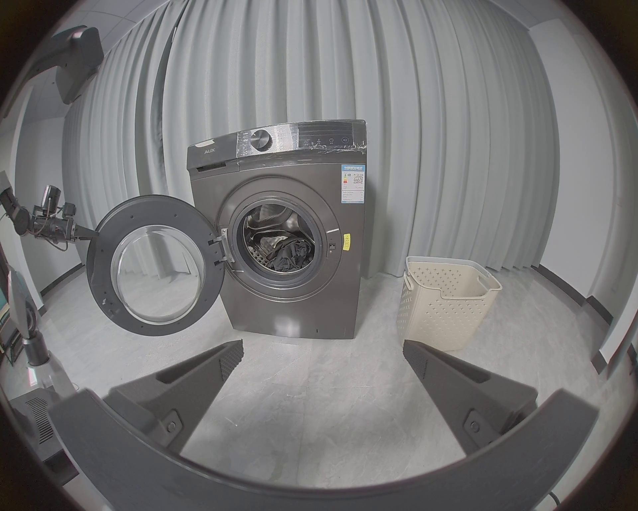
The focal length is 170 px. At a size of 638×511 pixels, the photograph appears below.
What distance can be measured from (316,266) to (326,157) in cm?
35.2

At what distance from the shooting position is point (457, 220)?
102.2 cm

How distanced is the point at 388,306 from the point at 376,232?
47.1cm

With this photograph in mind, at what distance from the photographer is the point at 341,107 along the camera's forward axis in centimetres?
77.8

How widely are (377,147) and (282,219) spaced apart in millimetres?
682

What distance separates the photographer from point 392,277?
4.023ft

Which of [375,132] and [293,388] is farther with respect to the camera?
[375,132]

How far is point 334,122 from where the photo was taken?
0.404 metres

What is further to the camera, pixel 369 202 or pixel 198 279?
pixel 369 202

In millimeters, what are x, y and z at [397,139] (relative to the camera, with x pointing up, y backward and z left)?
(697, -873, -476)

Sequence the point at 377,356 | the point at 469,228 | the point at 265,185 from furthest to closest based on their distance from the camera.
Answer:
1. the point at 469,228
2. the point at 377,356
3. the point at 265,185

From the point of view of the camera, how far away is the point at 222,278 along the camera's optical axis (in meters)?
0.581

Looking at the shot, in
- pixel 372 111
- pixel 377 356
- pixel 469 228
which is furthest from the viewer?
pixel 469 228

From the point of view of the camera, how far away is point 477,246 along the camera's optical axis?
3.560ft

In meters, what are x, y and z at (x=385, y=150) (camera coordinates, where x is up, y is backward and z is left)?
(0.621, -0.898, -0.393)

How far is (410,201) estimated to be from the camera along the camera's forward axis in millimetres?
1007

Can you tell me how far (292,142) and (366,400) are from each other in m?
0.865

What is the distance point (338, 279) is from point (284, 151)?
444 mm

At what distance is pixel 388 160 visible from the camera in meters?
0.945

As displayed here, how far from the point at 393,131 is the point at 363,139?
0.705 m

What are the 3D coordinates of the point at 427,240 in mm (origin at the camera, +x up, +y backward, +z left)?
(101, -1104, -764)

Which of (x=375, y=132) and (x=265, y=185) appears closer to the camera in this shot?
(x=265, y=185)

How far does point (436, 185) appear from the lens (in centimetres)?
94.4
